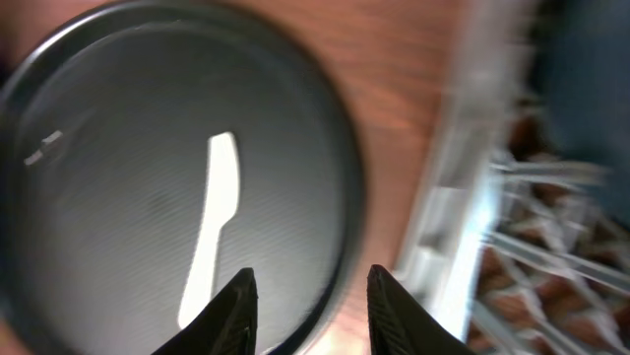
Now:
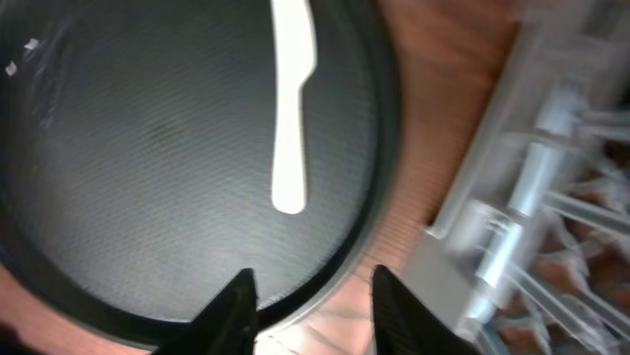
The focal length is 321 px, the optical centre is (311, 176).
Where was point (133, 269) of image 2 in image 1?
[133, 331]
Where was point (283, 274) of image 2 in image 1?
[269, 326]
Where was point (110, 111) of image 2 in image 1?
[115, 189]
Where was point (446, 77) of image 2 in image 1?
[394, 141]
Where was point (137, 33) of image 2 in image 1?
[138, 123]
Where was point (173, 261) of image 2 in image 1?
[170, 320]
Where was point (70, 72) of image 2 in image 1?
[82, 158]
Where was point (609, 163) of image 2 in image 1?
[538, 202]
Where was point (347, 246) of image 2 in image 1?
[325, 294]
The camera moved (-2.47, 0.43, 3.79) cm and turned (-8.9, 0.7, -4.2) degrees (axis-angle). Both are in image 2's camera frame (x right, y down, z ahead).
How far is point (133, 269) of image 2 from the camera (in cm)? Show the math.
Same point in image 1: (133, 331)
Lens distortion: small
Without the rotation = (133, 331) rotated by (8.9, -0.7, 4.2) degrees = (129, 262)
Shift in y = 262 − 269 = -7 px, too small to triangulate
Depth by eye ≈ 27.6 cm
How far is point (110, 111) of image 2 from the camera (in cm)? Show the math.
Same point in image 1: (115, 189)
Lens distortion: small
Without the rotation = (115, 189) rotated by (8.9, -0.7, 4.2) degrees = (109, 124)
Shift in y = 124 − 111 = 13 px
Pixels from centre = 124 − 176 = -52 px
Depth = (focal length × move down − pixels from centre × move ahead) / shift = (321 × 0.43 − (-52) × 3.79) / 13 = (138.03 − (-197.08)) / 13 = 335.11 / 13 = 25.8 cm
